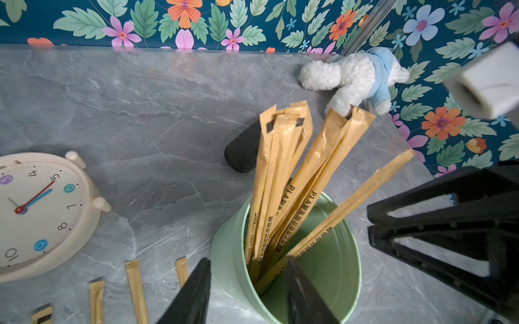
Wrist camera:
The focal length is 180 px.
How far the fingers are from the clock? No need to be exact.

Approximately 246 millimeters.

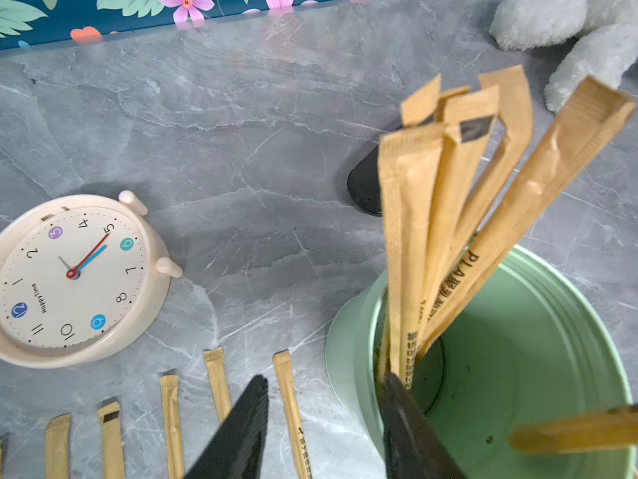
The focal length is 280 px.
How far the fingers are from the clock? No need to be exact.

Approximately 238 millimeters.

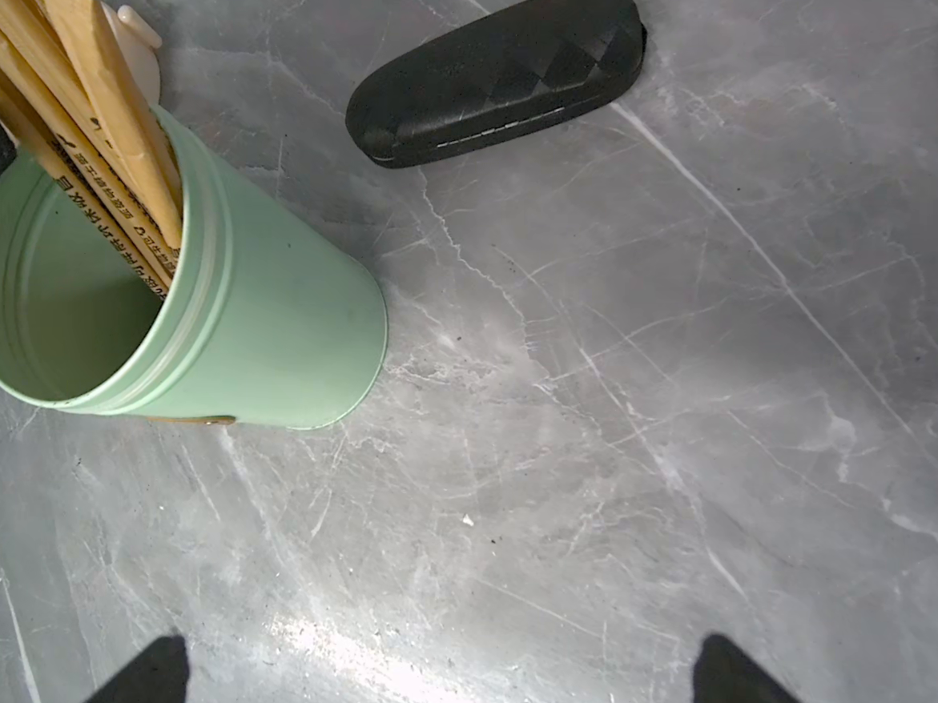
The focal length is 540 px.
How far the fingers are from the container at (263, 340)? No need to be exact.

Approximately 146 millimeters.

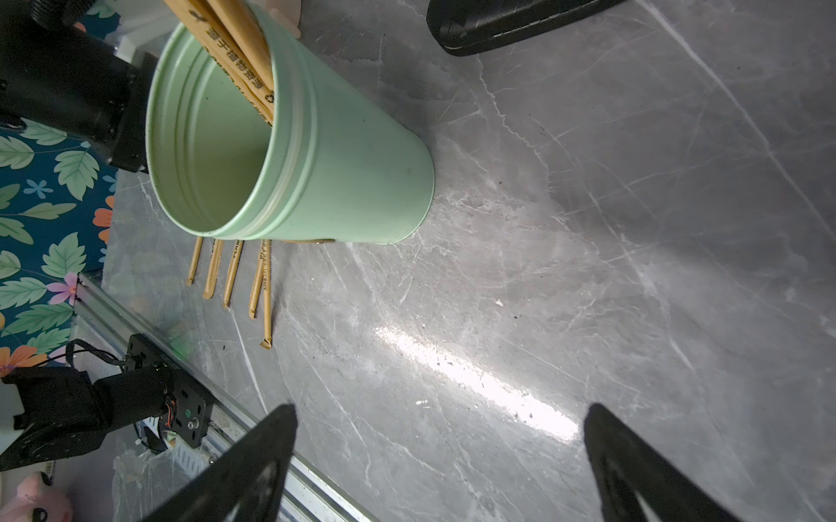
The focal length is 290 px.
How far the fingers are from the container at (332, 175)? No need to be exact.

Approximately 115 millimeters.

